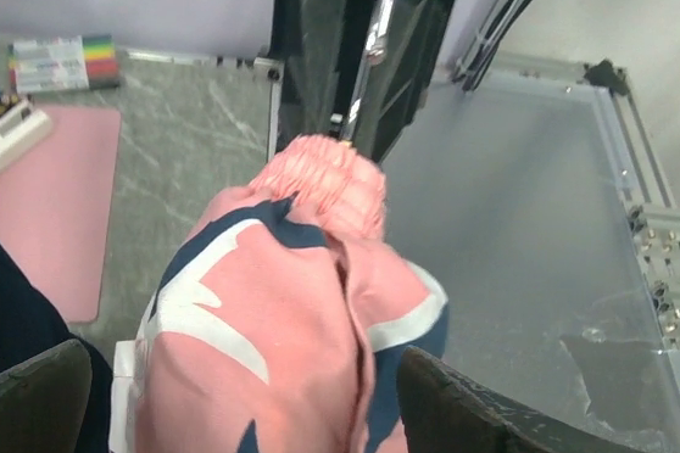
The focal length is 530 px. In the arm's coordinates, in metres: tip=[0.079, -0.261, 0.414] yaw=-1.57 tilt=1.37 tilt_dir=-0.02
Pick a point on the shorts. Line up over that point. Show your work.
Shorts: at (260, 398)
Where the gripper would land: (241, 353)
Error right in the picture ≈ 0.003 m
Error up in the picture ≈ -0.019 m
Picture right, in the arm's axes = (cos(yaw), sin(yaw)) = (cos(-1.57), sin(-1.57)) = (0.001, -1.000)
Picture up, in the arm's axes = (-sin(yaw), cos(yaw)) = (1.000, 0.001)
Move = error right × picture right + error up × picture up = 0.003 × (0.001, -1.000) + (-0.019) × (1.000, 0.001) = (-0.019, -0.003) m
New position = tip + move = (0.079, -0.261) + (-0.019, -0.003) = (0.060, -0.264) m
Distance to move = √((-0.019)² + (-0.003)²) = 0.019 m
Lined up already (within 0.02 m)? 0.019 < 0.02, so yes
